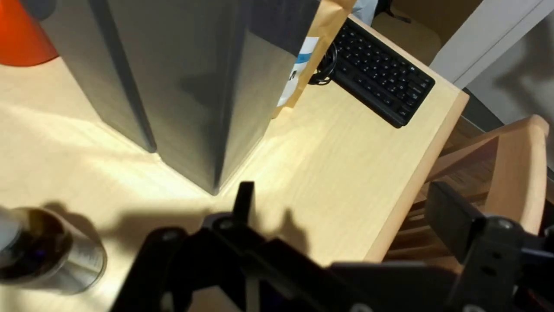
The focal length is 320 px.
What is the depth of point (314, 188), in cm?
44.4
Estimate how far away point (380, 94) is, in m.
0.517
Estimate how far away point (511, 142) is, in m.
0.463
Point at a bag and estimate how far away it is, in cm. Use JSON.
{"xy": [304, 67], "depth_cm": 41.0}
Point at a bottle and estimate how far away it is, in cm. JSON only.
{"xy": [53, 259], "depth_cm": 23.5}
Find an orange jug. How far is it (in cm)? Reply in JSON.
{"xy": [27, 50], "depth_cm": 41.4}
